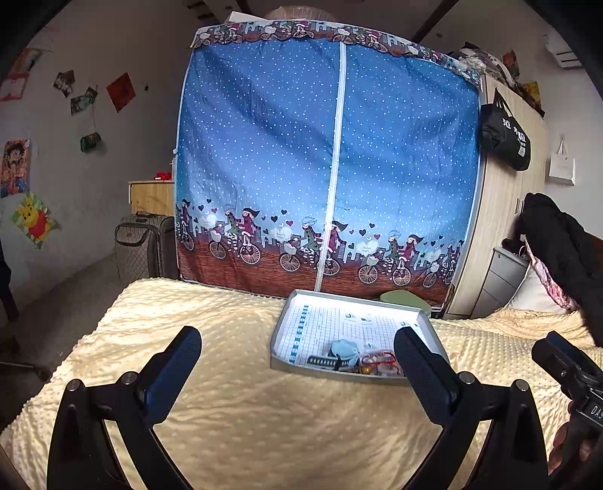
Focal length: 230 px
> Of the two, the point at <175, 390> and the point at <468, 232>, which is closest to the camera?
the point at <175, 390>
> Please estimate how far the point at <293, 385> lies from the point at <175, 390>.
30.7 centimeters
> Which one is farther, camera-wise: the point at <418, 127> or the point at <293, 385>?
the point at <418, 127>
> How far is the point at <418, 127> to the point at <433, 226>?
46.4 centimeters
> Please tell me the depth of the point at <367, 451> as seen from the camera.
22.9 centimeters
